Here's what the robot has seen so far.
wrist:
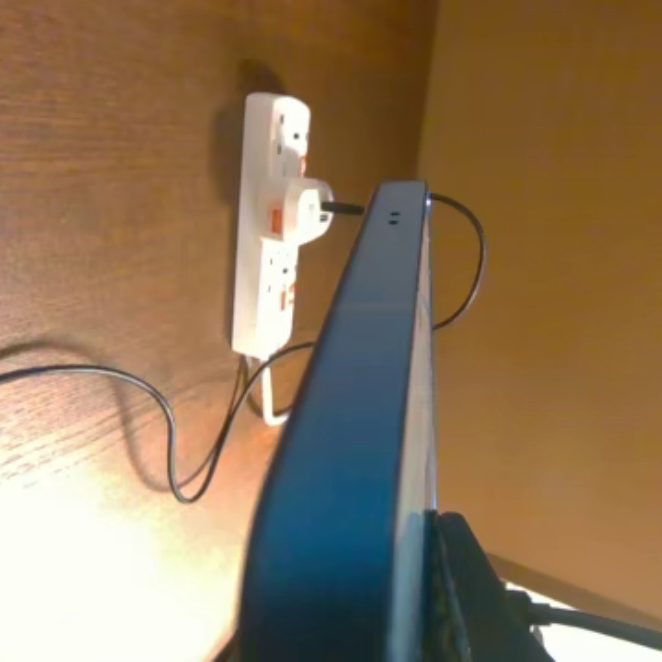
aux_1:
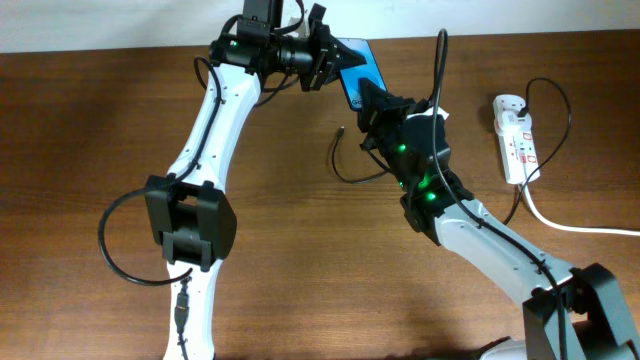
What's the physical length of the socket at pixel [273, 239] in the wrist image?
That's around 20.5 centimetres.
